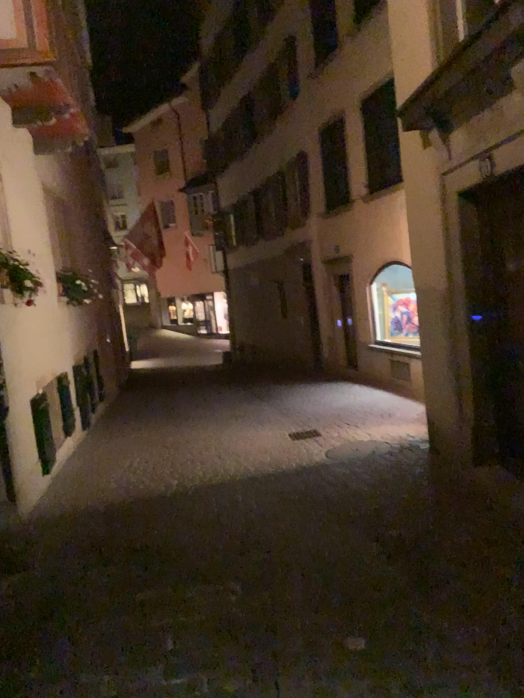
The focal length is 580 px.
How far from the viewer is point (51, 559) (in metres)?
4.05

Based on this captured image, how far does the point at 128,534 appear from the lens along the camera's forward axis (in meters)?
4.44

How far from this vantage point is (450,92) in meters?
4.14

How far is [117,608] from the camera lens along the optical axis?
3242 mm

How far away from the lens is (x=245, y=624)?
2918mm

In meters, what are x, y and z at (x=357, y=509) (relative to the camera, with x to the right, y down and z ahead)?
(0.73, 1.28, 4.41)

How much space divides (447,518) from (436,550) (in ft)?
1.78

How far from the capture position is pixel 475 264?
183 inches

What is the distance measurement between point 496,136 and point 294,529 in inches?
119

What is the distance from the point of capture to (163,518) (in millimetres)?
4754

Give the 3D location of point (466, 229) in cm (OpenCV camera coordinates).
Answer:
(162, -88, 459)

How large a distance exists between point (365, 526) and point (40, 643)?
2166 mm

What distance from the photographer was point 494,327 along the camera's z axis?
15.6ft

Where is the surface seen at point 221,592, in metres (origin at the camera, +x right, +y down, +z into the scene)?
(-0.22, 1.42, 3.30)

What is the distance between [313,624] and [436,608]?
61cm

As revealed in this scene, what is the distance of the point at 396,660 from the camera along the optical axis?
2484mm
